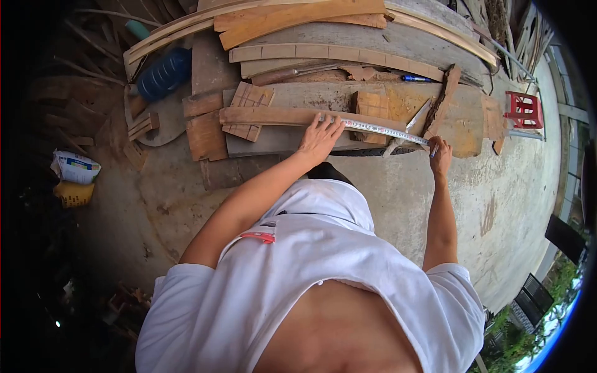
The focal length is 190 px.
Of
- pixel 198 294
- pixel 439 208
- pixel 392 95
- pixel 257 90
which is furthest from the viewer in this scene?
pixel 392 95

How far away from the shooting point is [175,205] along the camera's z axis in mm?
1357

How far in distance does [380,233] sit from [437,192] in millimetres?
1059

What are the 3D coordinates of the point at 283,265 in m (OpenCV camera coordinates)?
(-0.020, 0.075, 0.174)

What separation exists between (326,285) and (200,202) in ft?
4.957

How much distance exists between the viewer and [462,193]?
1.275 metres

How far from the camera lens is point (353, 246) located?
186 mm

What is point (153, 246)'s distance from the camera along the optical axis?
4.742ft

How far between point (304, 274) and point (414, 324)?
0.394 feet

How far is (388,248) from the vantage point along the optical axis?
184mm

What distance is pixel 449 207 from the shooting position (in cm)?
34.4

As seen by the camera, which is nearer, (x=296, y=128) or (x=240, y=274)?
(x=240, y=274)

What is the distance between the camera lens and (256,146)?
57.2cm

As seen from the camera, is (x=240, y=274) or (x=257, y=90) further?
(x=257, y=90)

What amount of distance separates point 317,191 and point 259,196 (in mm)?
122

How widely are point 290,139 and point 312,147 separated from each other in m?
0.181

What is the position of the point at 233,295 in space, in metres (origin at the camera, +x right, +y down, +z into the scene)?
(-0.062, 0.094, 0.140)

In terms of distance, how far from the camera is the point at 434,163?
43.4 cm

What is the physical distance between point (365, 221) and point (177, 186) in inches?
57.01

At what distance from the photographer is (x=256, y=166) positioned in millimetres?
623

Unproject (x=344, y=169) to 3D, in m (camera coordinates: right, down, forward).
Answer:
(0.260, -0.122, 1.218)

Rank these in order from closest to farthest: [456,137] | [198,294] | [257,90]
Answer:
[198,294] → [257,90] → [456,137]

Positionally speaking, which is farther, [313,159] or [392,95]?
[392,95]
